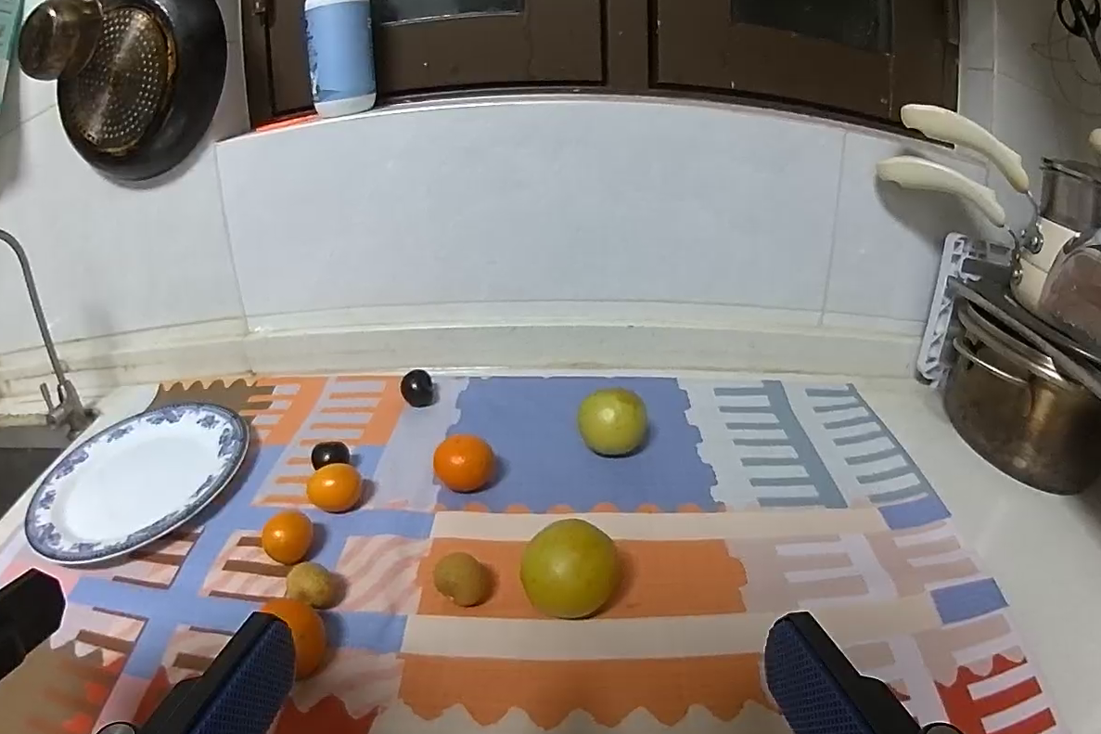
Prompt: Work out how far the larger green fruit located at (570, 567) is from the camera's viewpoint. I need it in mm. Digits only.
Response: 269

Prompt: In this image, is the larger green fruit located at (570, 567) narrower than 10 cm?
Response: yes

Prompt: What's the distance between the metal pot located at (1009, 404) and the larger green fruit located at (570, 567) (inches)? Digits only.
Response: 15.5

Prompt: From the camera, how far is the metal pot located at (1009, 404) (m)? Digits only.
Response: 0.348

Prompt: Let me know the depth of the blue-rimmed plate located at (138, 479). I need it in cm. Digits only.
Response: 39.2

